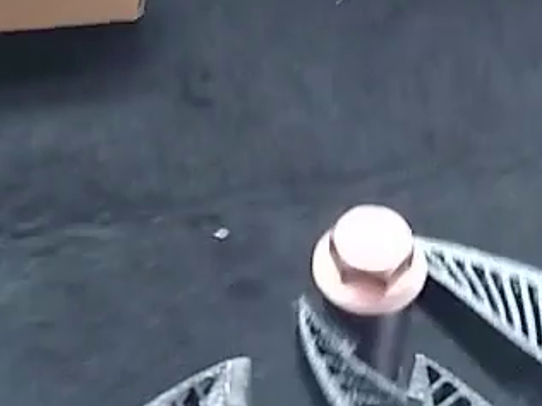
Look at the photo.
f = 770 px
What distance separates pixel <347, 64> from the camera?
31.5 centimeters.
Estimate the distance between the camera and pixel <391, 172>.
30.0 centimeters.
Could you work out the distance between pixel <391, 172> and pixel <297, 396>?
9.6 centimeters.
How distant is pixel <216, 139> from pixel <302, 179>?
3.4 centimeters.
How far away does pixel <297, 396> sit from the point where this was shot?
25.8 centimeters.
distance from camera to pixel <421, 0>?
33.6 centimeters.
